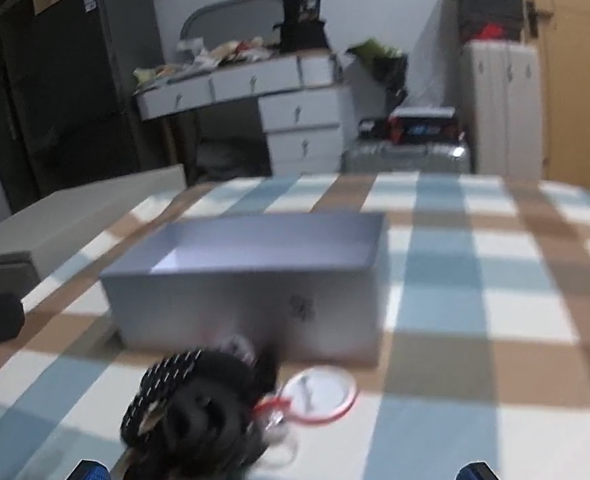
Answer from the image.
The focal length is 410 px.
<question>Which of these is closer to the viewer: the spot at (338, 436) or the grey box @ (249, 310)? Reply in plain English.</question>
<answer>Of the spot at (338, 436) and the grey box @ (249, 310), the shallower in depth is the spot at (338, 436).</answer>
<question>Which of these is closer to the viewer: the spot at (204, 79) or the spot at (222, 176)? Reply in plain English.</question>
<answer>Of the spot at (204, 79) and the spot at (222, 176), the shallower in depth is the spot at (204, 79).</answer>
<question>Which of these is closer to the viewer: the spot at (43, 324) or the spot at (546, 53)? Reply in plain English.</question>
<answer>Of the spot at (43, 324) and the spot at (546, 53), the shallower in depth is the spot at (43, 324).</answer>
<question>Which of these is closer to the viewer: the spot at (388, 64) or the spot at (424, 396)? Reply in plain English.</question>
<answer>Of the spot at (388, 64) and the spot at (424, 396), the shallower in depth is the spot at (424, 396).</answer>
